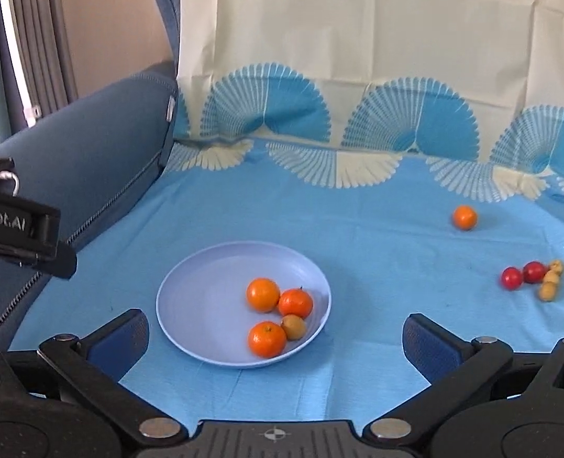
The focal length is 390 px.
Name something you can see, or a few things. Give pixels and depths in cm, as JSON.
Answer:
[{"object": "lone orange", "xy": [464, 218], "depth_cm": 54.2}, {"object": "small brown fruit", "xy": [294, 326], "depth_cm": 39.4}, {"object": "pale blue plate", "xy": [202, 290], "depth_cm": 45.9}]

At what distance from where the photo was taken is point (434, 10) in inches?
23.63

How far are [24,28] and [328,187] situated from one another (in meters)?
0.889

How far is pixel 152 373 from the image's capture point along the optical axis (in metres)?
0.365

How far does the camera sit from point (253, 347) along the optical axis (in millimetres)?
376

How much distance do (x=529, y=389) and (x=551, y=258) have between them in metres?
0.547

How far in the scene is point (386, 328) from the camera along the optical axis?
41.2cm

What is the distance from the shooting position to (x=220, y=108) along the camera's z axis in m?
0.741

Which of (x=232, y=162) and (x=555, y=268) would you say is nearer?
(x=555, y=268)

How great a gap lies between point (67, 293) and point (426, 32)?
28.18 inches

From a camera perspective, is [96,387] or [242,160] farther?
[242,160]

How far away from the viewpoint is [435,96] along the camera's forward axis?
0.665 metres

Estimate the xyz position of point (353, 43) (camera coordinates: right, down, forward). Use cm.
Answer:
(13.3, -34.0, 65.7)

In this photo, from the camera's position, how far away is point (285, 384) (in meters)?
0.358

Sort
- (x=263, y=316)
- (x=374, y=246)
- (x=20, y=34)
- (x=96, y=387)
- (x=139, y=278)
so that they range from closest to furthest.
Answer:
(x=96, y=387) < (x=263, y=316) < (x=139, y=278) < (x=374, y=246) < (x=20, y=34)

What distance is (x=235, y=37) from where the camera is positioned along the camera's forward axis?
69.2 cm

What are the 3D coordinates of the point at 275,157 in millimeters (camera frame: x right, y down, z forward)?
(-12, -134, 732)

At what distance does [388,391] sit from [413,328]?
10.40 inches
